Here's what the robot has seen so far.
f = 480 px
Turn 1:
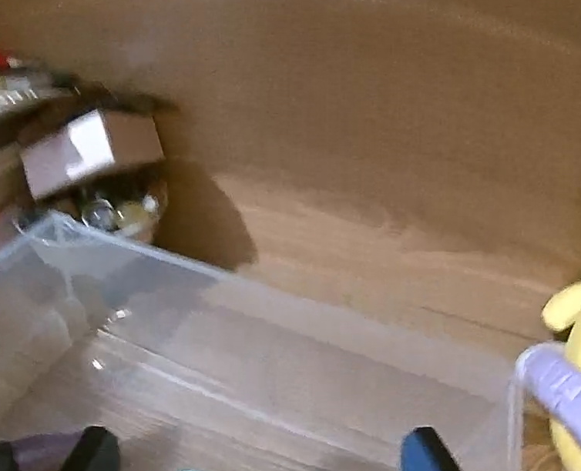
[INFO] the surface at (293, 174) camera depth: 32.9 centimetres.
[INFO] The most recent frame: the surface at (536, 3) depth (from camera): 23.0 centimetres.
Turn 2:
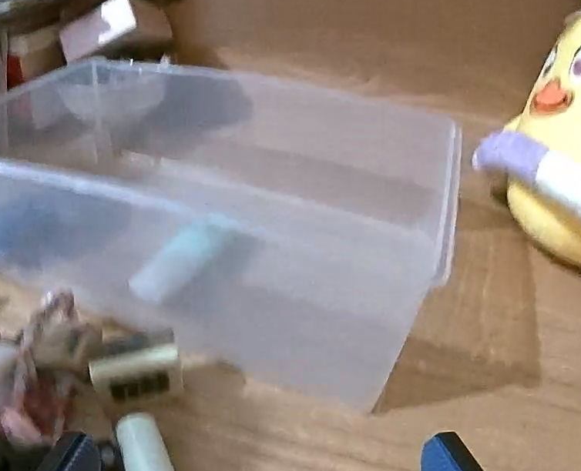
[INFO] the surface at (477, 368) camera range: 20.3 centimetres.
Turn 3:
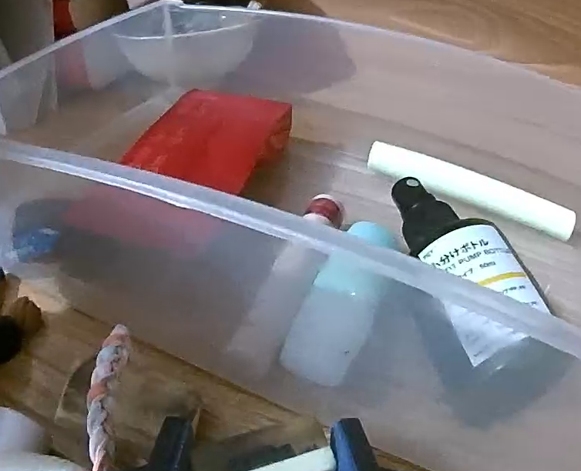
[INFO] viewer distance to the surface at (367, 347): 10.3 centimetres.
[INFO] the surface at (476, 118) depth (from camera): 21.4 centimetres.
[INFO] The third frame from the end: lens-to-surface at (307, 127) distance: 31.1 centimetres.
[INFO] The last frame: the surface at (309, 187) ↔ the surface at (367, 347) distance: 14.0 centimetres.
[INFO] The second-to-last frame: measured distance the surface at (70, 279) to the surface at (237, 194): 13.4 centimetres.
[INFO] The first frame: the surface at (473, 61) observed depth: 26.0 centimetres.
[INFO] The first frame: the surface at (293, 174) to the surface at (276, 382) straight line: 14.6 centimetres.
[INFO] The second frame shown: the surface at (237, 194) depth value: 30.9 centimetres.
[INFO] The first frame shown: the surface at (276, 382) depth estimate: 25.0 centimetres.
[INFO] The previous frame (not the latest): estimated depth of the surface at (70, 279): 20.0 centimetres.
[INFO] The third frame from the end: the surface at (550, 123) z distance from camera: 26.1 centimetres.
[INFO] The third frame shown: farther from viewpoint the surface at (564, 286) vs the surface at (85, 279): The surface at (564, 286).
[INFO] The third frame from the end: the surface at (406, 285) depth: 34.3 centimetres.
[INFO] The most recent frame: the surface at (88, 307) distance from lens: 16.4 centimetres.
